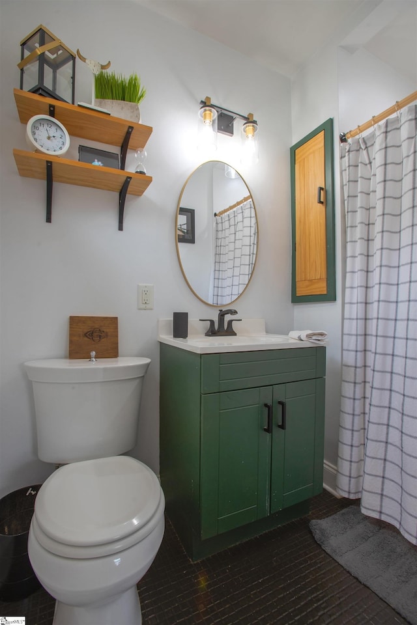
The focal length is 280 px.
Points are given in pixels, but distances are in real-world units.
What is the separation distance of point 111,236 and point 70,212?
0.20m

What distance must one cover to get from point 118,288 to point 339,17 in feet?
6.28

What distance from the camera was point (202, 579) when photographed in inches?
42.6

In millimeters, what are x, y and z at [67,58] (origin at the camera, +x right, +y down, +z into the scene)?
(-598, -1076, 1206)

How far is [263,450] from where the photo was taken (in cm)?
121

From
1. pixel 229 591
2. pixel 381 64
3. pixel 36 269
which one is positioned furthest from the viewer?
pixel 381 64

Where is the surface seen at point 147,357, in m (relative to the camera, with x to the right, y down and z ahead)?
(-0.32, 0.24, 1.50)

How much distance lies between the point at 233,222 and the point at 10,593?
6.12ft

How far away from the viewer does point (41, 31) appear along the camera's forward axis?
3.71 ft

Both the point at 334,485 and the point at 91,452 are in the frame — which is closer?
the point at 91,452

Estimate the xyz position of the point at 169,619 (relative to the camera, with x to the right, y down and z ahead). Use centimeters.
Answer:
(-13, 101, 94)

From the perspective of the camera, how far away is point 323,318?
1729mm

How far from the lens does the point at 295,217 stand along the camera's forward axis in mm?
1924

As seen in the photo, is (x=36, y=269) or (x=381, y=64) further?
(x=381, y=64)

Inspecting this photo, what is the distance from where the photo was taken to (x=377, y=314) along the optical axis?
1352 mm

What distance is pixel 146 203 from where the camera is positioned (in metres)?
1.50

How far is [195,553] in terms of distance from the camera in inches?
45.2

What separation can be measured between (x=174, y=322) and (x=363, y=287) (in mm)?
982

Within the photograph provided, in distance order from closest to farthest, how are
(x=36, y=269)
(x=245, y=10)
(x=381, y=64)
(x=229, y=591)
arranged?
1. (x=229, y=591)
2. (x=36, y=269)
3. (x=245, y=10)
4. (x=381, y=64)

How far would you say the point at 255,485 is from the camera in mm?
1190

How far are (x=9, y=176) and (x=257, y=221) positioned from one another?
4.34ft

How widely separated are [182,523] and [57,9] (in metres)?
2.40

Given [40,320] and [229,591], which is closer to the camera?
[229,591]
